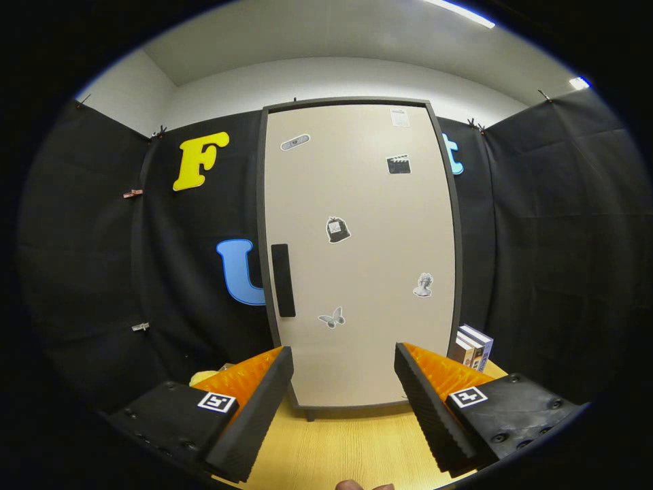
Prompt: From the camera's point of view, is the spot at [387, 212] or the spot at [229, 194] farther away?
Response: The spot at [229, 194]

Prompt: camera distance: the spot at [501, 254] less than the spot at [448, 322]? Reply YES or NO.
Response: NO

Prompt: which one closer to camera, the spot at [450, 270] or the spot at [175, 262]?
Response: The spot at [450, 270]

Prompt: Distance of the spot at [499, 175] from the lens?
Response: Approximately 91.2 cm

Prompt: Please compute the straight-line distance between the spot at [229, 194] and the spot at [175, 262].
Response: Approximately 41.6 cm

